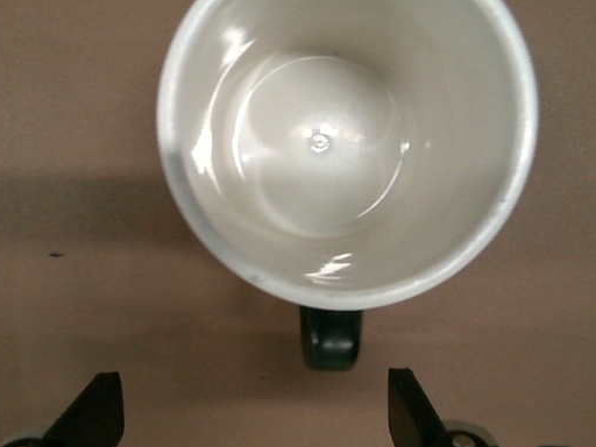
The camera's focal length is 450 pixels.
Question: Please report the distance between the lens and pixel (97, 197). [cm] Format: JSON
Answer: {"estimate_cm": 19.8}

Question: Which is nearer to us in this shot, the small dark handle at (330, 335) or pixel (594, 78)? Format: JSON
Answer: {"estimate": "small dark handle at (330, 335)"}

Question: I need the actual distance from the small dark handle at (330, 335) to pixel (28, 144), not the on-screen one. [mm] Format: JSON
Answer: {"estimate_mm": 156}

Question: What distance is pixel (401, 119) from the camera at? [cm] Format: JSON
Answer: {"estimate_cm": 18.3}

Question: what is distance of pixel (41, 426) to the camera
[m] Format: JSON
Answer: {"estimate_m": 0.210}

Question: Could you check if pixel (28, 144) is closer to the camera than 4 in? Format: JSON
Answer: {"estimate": false}

